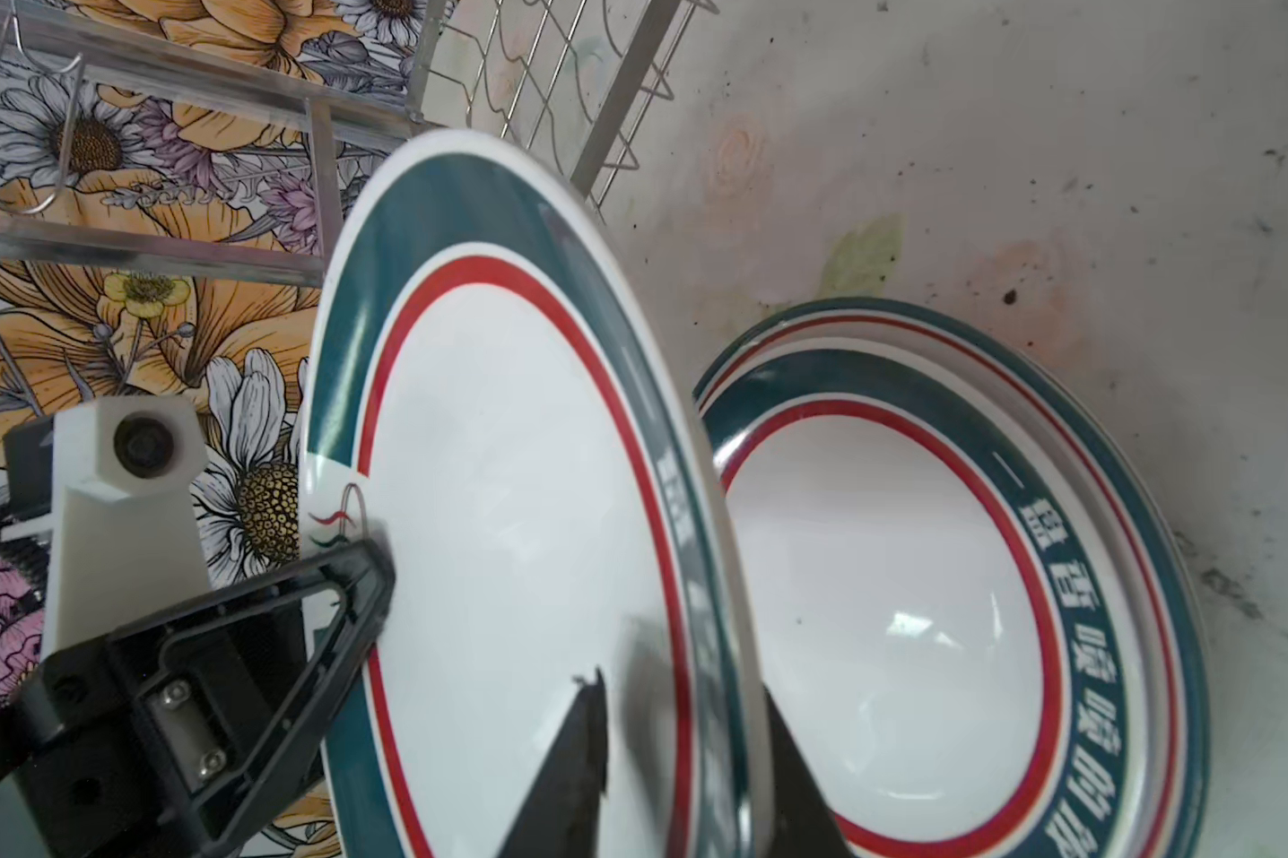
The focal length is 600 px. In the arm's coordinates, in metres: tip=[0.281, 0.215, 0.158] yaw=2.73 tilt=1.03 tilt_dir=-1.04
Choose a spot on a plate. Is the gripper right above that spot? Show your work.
Plate: pixel (980, 625)
Going straight down, the gripper lands at: (659, 718)
Error right in the picture ≈ -0.012 m, after correcting for the viewing angle (in raw pixels, the point is right of the landing spot)
Error up in the picture ≈ -0.015 m, after correcting for the viewing angle (in raw pixels, the point is above the landing spot)
Picture right, in the arm's axes = (cos(yaw), sin(yaw)) = (cos(2.73), sin(2.73)) = (-0.916, 0.400)
Picture up, in the arm's axes = (-sin(yaw), cos(yaw)) = (-0.400, -0.916)
Move = error right × picture right + error up × picture up = -0.012 × (-0.916, 0.400) + (-0.015) × (-0.400, -0.916) = (0.017, 0.009) m
Target = tip + move = (0.281, 0.215) + (0.017, 0.009) = (0.298, 0.224) m
Length of the move = √(0.017² + 0.009²) = 0.019 m
Lined up (within 0.02 m)? 0.019 < 0.02, so yes
